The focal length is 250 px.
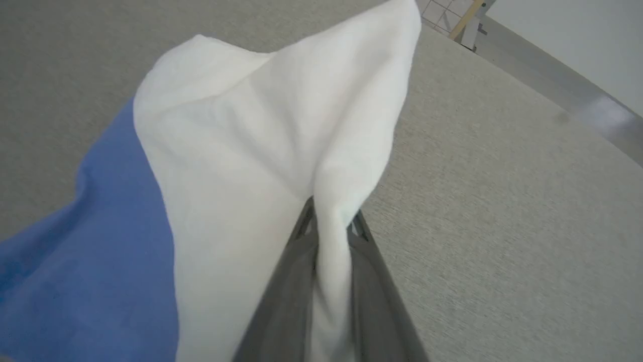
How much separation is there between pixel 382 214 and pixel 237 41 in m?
0.173

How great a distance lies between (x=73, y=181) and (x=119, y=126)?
41mm

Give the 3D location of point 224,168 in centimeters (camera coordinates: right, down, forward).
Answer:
(-5.5, -0.7, 14.2)

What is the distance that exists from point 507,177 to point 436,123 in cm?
7.6

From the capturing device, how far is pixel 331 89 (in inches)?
5.26

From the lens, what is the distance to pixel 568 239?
0.201 metres

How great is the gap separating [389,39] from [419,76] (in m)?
0.105

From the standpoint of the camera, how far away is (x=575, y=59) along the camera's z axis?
74.3 cm

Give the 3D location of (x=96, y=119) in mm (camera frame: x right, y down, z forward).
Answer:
(-144, -39, 154)

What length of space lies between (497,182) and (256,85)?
0.201 meters

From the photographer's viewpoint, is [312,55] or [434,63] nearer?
[312,55]

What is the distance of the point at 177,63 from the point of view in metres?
0.155

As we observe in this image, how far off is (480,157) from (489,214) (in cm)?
4.9

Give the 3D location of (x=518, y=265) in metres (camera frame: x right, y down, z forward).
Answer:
(0.147, 0.063, 0.182)

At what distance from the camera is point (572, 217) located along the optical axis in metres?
0.210

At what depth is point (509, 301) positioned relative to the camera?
0.171 meters

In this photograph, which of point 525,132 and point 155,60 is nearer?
point 155,60

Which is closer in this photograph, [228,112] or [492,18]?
[228,112]

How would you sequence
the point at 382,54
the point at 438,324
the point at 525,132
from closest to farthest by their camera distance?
the point at 382,54
the point at 438,324
the point at 525,132

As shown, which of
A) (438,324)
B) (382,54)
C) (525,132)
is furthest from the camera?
(525,132)

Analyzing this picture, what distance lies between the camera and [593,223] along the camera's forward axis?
21.4 centimetres

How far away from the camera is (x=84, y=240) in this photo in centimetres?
13.6

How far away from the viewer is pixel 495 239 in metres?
0.184
